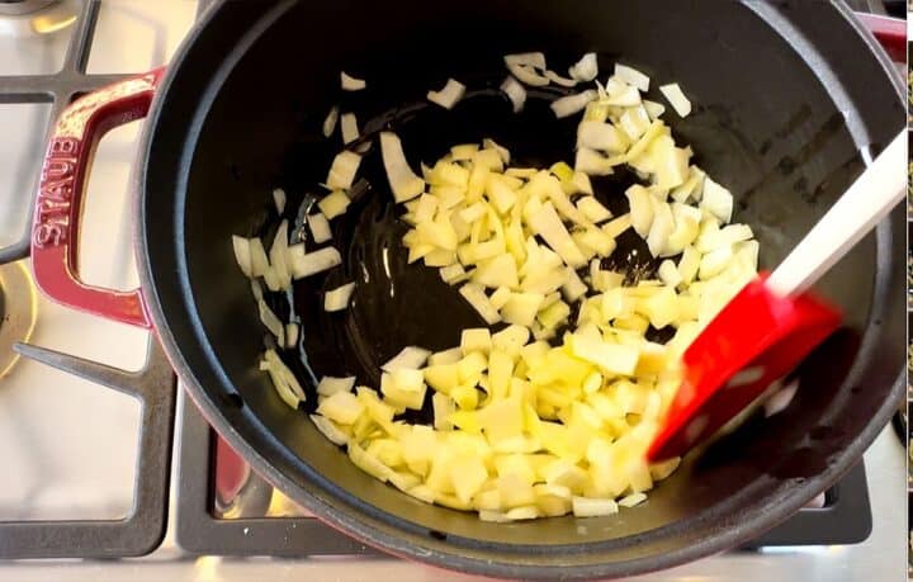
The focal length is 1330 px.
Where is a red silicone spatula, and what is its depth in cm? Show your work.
Position in the image: (776, 315)
Opposite edges: (657, 459), (906, 132)
Size in the image = sqrt((906 - 657)**2 + (459 - 132)**2) = 411 px
Real size ~ 14.3 cm
Distance = focal length * real size / size in the image = 1330 * 14.3 / 411 = 46.3 cm
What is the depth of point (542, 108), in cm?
60.9
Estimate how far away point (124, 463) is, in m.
0.50
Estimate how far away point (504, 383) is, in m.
0.54
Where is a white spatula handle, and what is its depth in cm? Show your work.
Position in the image: (846, 221)
Opposite edges: (779, 293), (906, 131)
Size in the image = sqrt((906 - 779)**2 + (293 - 131)**2) = 206 px
Real size ~ 6.5 cm
Distance = focal length * real size / size in the image = 1330 * 6.5 / 206 = 42.0 cm
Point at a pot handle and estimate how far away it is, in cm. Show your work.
Position in the image: (70, 197)
Opposite edges: (70, 306), (98, 90)
Size in the image = sqrt((98 - 70)**2 + (306 - 90)**2) = 218 px
Real size ~ 7.6 cm
Distance = focal length * real size / size in the image = 1330 * 7.6 / 218 = 46.4 cm
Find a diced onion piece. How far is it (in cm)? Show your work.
Position in the image: (398, 169)
Opposite edges: (383, 132), (411, 198)
Size in the image = sqrt((411 - 383)**2 + (198 - 132)**2) = 72 px
Real size ~ 3.2 cm
Distance = focal length * real size / size in the image = 1330 * 3.2 / 72 = 59.1 cm
